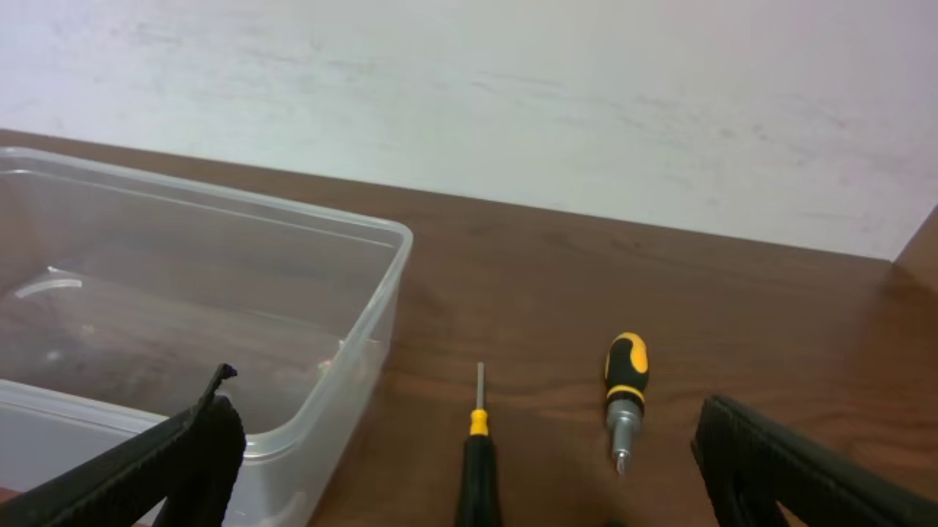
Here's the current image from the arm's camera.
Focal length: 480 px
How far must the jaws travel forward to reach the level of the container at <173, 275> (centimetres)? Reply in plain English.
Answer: The approach-axis offset between the TCP and the container at <173, 275> is 24.3 centimetres.
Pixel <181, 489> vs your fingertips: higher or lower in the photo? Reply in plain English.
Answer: Pixel <181, 489> is lower in the photo.
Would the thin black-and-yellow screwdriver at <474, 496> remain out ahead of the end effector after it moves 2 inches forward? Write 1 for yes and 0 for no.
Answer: 1
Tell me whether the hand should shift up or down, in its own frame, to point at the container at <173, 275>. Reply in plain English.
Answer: For pointing at the container at <173, 275>, the required vertical shift in the gripper's frame is down.
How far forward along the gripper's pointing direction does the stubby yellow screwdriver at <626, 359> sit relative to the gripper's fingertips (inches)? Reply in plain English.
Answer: For the fingertips to be even with the stubby yellow screwdriver at <626, 359>, the arm must advance 8.4 inches.
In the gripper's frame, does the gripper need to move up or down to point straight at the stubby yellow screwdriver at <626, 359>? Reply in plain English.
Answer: For pointing at the stubby yellow screwdriver at <626, 359>, the required vertical shift in the tool frame is down.
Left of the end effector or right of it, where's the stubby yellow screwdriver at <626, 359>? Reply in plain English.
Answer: The stubby yellow screwdriver at <626, 359> lies to the gripper's right.
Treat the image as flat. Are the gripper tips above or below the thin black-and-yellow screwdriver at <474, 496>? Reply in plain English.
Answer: In the image, the gripper tips are above the thin black-and-yellow screwdriver at <474, 496>.
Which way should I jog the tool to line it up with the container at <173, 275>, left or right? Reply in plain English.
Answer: From the hand's current position, the container at <173, 275> is to the left.
